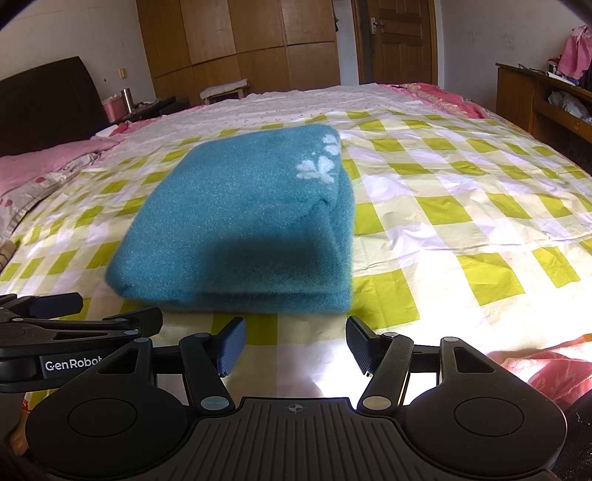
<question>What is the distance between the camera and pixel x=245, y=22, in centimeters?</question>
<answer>162.6 cm</answer>
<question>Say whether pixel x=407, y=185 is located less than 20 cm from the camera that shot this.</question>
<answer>no</answer>
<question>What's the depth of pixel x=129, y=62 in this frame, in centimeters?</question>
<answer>154.5 cm</answer>
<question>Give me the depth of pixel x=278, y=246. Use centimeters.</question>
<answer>19.5 cm</answer>
